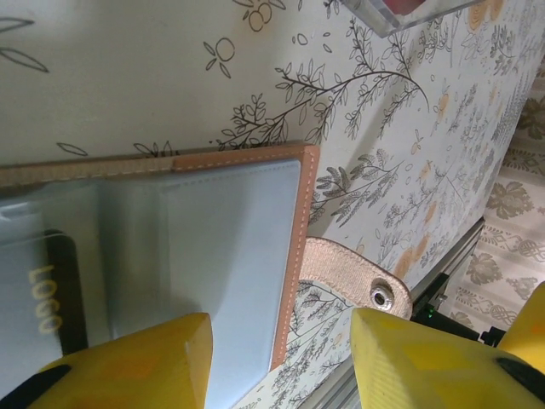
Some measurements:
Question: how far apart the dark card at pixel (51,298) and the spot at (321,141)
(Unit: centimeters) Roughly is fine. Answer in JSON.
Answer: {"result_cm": 10}

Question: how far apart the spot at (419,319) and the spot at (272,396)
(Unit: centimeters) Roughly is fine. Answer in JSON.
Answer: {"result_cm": 25}

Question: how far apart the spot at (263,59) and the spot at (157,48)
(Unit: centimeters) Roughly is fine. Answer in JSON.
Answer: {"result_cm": 3}

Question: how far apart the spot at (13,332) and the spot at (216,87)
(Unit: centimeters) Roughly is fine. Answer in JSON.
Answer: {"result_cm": 7}

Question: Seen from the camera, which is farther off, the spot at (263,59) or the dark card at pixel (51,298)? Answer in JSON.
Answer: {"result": "spot at (263,59)"}

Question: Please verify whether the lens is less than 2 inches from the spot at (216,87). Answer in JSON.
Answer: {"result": false}

